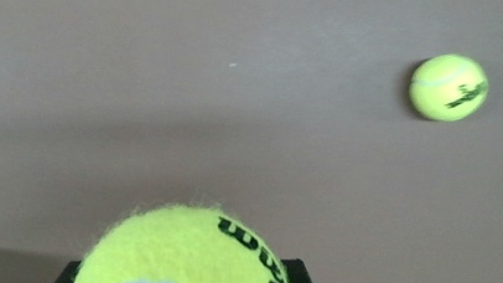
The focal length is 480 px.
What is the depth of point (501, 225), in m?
0.522
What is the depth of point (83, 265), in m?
0.142
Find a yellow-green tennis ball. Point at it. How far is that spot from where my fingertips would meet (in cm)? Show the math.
Where the fingertips would meet: at (185, 278), depth ≈ 16.4 cm
Yellow-green tennis ball: at (450, 88), depth ≈ 47.0 cm
Ahead = object depth − fingertip depth = 47.0 − 16.4 = 30.6 cm
Right of the fingertips ≈ 24.0 cm
Down from the fingertips ≈ -7.4 cm
Distance = √(ahead² + right² + down²) = √(30.6² + 24.0² + (-7.4)²) = 39.6 cm
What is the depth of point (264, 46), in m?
0.539
